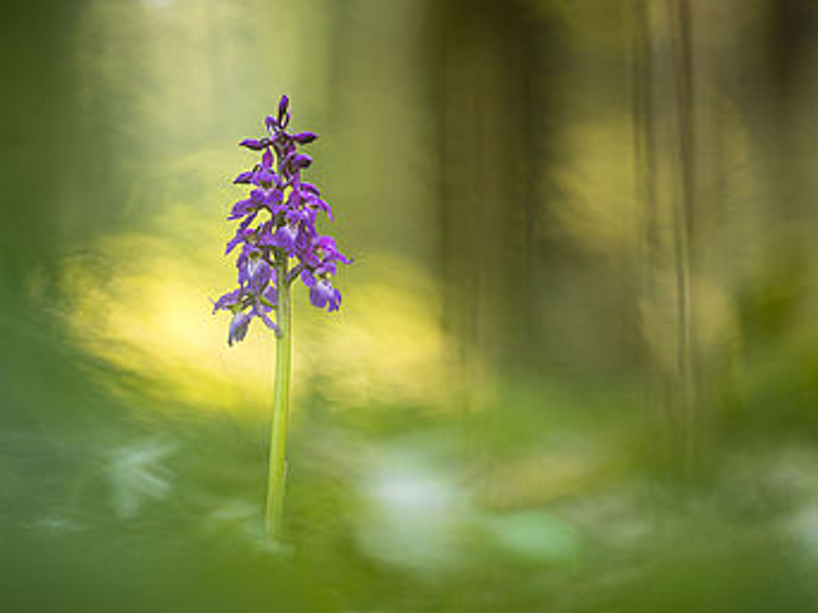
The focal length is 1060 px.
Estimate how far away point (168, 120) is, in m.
0.533
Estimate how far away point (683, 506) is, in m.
0.494
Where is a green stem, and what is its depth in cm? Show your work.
Position in the image: (280, 406)
Opposite edges: (275, 537), (284, 256)
Size in pixels = √((284 - 275)² + (537 - 256)²) = 281 px
Real size ≈ 10.5 cm
Distance from the camera = focal length × real size / size in pixels = 1060 × 10.5 / 281 = 39.6 cm
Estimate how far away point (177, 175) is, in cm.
53.0
